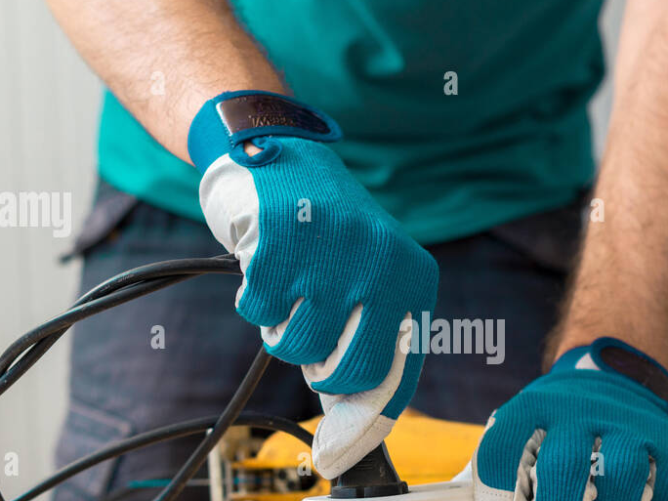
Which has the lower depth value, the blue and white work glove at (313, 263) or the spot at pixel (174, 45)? the blue and white work glove at (313, 263)
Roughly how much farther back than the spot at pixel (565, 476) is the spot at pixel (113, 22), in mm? 146 mm
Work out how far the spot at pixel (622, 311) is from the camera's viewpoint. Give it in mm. 810 mm
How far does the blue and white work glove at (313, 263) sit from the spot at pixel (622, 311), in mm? 311 mm
